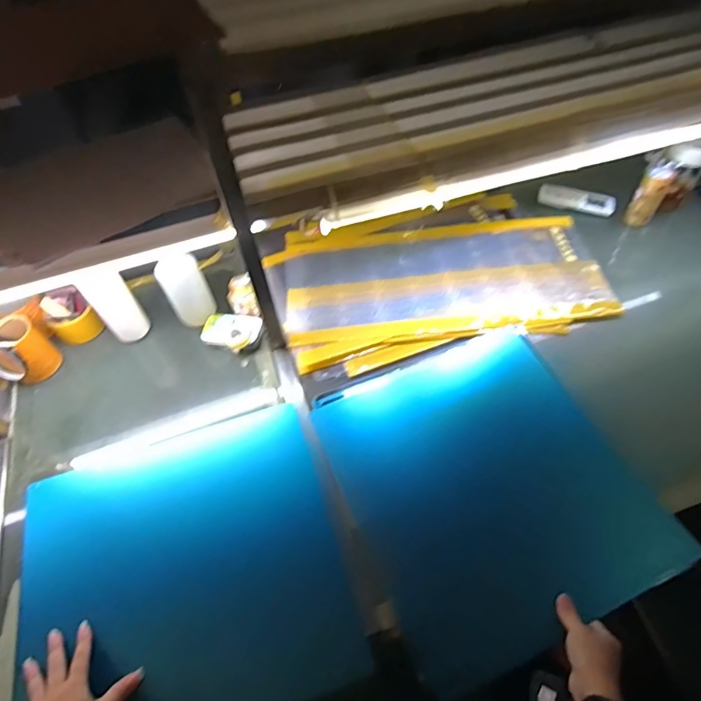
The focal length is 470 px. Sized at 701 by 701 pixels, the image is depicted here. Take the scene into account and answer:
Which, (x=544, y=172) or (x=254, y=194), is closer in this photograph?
(x=254, y=194)

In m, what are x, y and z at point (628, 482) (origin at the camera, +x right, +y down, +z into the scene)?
(0.450, 0.213, 0.760)

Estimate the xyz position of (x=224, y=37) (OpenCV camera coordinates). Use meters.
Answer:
(-0.141, -0.348, 0.523)

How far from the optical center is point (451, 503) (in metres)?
0.896

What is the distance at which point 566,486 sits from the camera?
81.7 centimetres

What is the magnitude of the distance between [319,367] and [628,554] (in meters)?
0.564

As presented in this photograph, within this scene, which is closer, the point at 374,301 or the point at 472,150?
the point at 472,150

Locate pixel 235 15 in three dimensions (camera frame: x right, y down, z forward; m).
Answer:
(-0.138, -0.400, 0.561)

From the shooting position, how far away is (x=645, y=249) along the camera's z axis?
4.170 ft

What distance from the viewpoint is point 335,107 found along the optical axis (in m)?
0.786

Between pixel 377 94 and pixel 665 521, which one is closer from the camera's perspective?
pixel 665 521

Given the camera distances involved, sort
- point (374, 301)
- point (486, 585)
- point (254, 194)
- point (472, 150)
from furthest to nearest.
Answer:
1. point (374, 301)
2. point (486, 585)
3. point (472, 150)
4. point (254, 194)

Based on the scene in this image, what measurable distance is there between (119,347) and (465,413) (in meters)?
0.691

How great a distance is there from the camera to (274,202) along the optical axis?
0.666 m

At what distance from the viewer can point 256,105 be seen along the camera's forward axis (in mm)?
796

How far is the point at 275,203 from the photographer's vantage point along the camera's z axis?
2.189ft

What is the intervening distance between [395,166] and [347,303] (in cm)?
30.8

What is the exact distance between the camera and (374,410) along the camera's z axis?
3.116ft

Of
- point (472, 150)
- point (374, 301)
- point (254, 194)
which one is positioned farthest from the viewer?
point (374, 301)

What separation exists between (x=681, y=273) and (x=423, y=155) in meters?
0.887

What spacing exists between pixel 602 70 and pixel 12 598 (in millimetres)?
1269

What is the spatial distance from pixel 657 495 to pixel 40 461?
0.985 meters

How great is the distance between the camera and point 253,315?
0.905 meters
